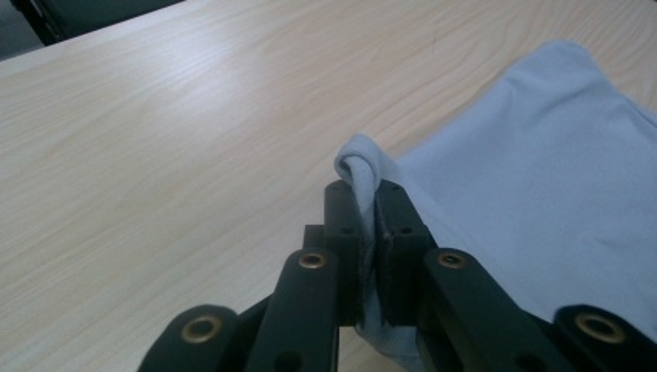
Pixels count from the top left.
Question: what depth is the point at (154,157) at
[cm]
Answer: I'd estimate 22.8 cm.

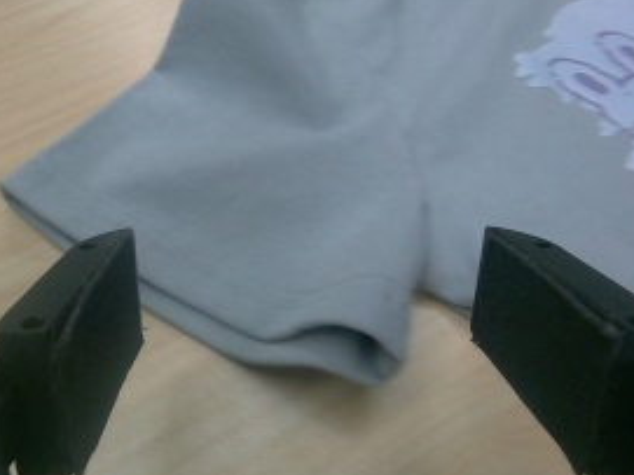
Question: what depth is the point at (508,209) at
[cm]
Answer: I'd estimate 17.4 cm.

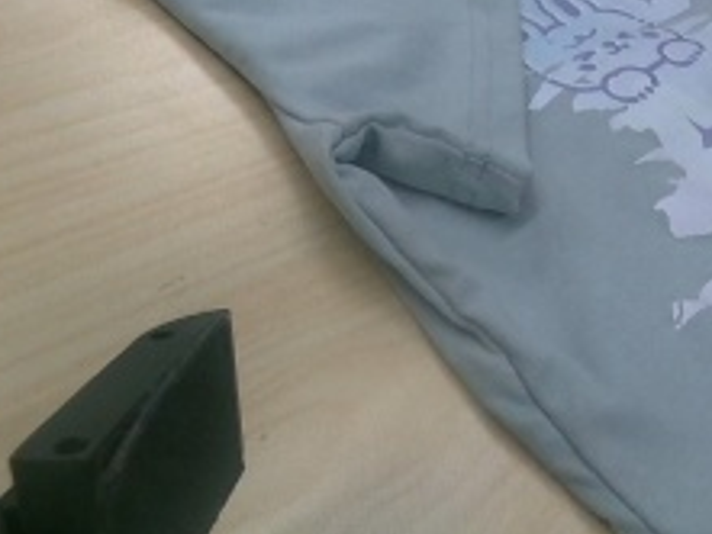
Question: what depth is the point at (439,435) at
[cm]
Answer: I'd estimate 14.8 cm.

